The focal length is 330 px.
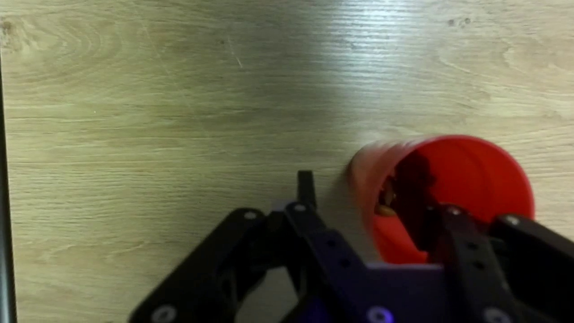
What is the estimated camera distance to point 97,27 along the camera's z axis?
240 millimetres

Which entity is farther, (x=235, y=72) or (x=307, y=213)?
(x=235, y=72)

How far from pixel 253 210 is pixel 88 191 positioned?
0.641 ft

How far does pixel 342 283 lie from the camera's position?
80mm

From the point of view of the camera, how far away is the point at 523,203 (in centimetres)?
15.0

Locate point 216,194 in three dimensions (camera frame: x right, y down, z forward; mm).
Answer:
(-57, 25, 256)

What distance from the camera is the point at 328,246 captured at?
95mm

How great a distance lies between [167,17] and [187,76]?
44 millimetres

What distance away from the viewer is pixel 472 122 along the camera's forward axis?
25.1cm

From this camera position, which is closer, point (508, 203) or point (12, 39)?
point (508, 203)

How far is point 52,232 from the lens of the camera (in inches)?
10.19

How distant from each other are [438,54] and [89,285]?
32.6 cm

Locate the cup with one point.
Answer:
(489, 175)

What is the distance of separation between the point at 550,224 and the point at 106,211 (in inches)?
13.76

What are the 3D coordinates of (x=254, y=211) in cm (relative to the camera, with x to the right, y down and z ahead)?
(-1.2, 1.7, 11.9)

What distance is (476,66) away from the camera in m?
0.246

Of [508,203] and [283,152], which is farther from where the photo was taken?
[283,152]

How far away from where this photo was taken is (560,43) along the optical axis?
24.4 centimetres
